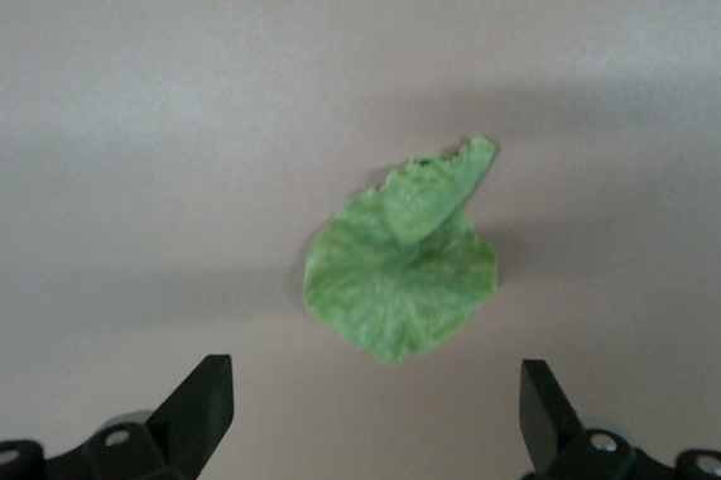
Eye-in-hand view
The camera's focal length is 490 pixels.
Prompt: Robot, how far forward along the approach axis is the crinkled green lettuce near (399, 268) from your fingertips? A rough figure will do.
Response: 127 mm.

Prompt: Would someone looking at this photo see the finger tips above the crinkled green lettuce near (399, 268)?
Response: No.

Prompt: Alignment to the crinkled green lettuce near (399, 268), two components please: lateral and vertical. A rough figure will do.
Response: Right 5 mm; up 9 mm.

